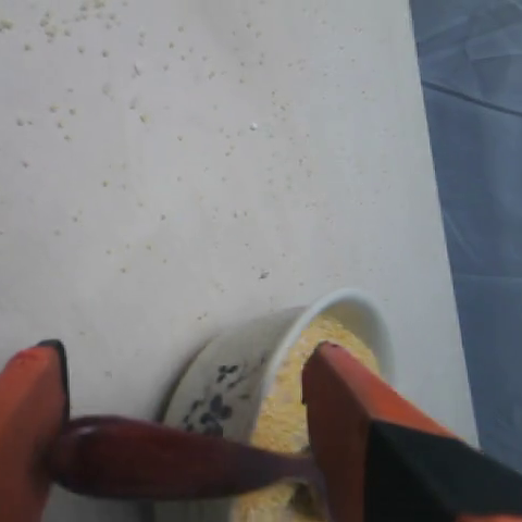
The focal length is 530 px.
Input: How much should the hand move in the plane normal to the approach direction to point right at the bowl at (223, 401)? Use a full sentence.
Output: In the gripper frame, pointing the fingers straight at the bowl at (223, 401) calls for a shift of 0.9 centimetres to the right and 2.7 centimetres down.
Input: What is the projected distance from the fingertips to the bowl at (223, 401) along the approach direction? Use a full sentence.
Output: The forward offset of the bowl at (223, 401) from the gripper's fingertips along the gripper's axis is 2.7 centimetres.
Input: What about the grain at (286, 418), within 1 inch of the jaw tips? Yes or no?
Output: No
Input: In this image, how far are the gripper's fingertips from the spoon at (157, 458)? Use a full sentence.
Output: From the end effector fingertips to the spoon at (157, 458) it is 2.1 centimetres.
